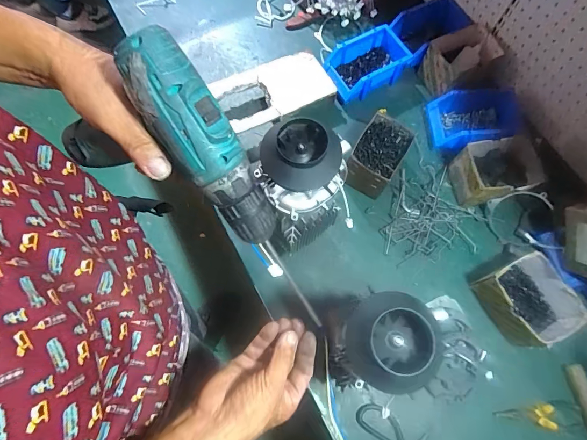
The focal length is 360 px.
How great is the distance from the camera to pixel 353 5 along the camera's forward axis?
0.955 metres

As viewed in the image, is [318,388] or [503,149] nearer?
[318,388]

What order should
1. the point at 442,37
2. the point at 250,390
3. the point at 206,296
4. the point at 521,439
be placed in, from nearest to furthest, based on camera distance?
the point at 250,390 < the point at 521,439 < the point at 442,37 < the point at 206,296

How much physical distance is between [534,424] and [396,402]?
247mm

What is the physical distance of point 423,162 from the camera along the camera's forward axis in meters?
0.823

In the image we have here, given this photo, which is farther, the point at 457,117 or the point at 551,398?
the point at 457,117

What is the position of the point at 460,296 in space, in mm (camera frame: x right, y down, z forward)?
(337, 155, 721)

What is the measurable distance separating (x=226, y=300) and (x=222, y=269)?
0.127 m

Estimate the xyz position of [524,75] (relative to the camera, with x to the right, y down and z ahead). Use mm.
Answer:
(528, -330, 816)

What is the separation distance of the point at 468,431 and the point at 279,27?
3.308 feet

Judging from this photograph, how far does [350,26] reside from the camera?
96.5cm

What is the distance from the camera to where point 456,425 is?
25.50 inches

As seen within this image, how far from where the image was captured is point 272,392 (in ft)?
1.190

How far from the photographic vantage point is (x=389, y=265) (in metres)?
0.748

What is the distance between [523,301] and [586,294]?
132mm

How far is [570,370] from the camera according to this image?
664mm

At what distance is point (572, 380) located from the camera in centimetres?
65.9

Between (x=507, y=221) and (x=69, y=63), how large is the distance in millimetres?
812

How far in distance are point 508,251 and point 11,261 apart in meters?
0.822

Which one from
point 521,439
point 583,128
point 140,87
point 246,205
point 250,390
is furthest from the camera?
point 583,128

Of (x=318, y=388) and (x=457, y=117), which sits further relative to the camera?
(x=457, y=117)

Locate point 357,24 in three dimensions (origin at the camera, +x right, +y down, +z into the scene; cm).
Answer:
(17.3, -52.6, 96.6)

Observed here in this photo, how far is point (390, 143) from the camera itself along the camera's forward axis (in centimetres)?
75.8
